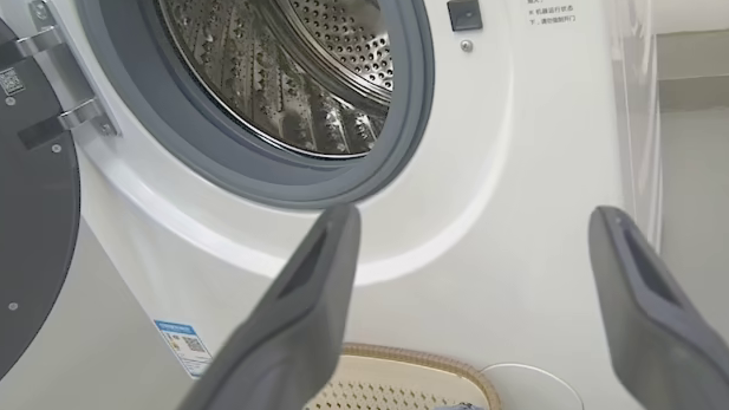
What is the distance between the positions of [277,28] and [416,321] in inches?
20.89

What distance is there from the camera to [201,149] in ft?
2.020

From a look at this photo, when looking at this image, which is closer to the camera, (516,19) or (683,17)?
(516,19)

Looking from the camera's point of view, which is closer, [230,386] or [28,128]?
[230,386]

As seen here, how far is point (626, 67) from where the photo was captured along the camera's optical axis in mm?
387

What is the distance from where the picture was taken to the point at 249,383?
0.075 m

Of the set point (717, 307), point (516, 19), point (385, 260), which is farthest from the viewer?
point (717, 307)

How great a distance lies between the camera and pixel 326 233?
10.2 centimetres

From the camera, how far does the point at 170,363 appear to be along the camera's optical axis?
96.6 centimetres

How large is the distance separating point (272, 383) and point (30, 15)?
0.635m

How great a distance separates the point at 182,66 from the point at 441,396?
1.454 ft

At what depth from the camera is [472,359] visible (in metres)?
0.582

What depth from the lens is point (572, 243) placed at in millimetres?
447

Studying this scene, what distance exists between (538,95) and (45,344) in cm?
104.1

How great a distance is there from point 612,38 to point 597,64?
0.75 inches

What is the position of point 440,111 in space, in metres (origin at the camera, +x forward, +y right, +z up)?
(0.456, 0.058, 0.075)

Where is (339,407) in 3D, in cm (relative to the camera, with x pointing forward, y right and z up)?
(69.9, -2.8, -23.2)

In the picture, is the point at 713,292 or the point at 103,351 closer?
the point at 713,292

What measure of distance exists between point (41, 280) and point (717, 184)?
95.7 cm

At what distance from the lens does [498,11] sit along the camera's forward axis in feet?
1.256

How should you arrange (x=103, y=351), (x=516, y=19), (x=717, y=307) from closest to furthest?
(x=516, y=19) → (x=717, y=307) → (x=103, y=351)

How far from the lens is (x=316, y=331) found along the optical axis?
86 millimetres

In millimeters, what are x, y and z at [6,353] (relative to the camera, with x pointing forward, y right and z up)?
(611, -338, -140)
